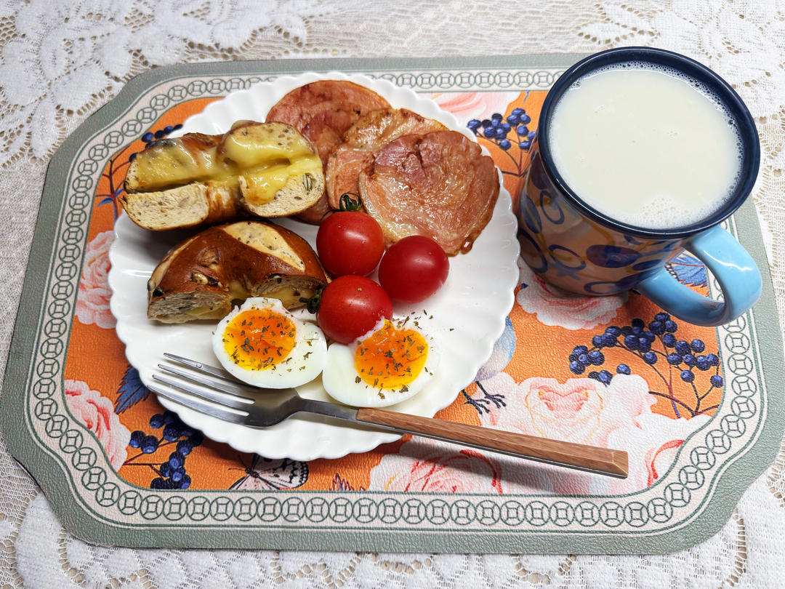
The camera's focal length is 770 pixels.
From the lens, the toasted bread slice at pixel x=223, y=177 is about 37.6 centimeters away.
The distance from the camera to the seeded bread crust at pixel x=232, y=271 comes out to 36.5 centimeters.
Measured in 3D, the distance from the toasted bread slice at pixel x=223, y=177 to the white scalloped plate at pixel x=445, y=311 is 12.7 centimeters.
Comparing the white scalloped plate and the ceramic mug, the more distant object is the white scalloped plate.
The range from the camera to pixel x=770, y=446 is 37.1 centimeters.
